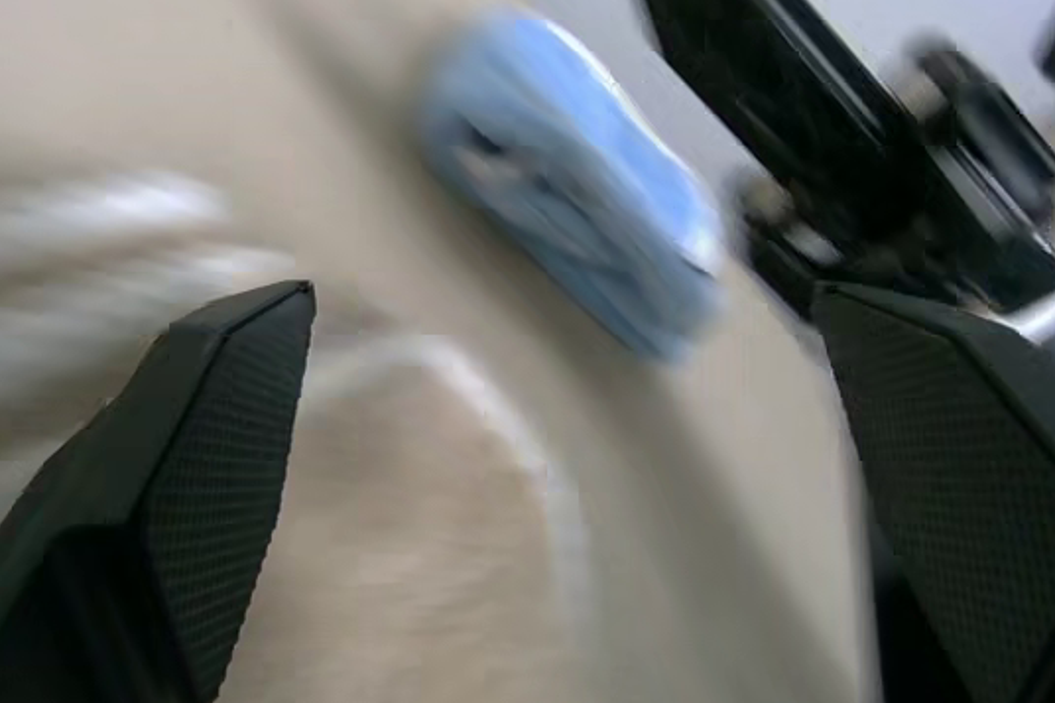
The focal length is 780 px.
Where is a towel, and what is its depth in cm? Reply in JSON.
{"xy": [530, 130], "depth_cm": 28.7}
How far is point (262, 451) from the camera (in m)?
0.085
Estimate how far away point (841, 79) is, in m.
0.144
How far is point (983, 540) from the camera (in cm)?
6.9
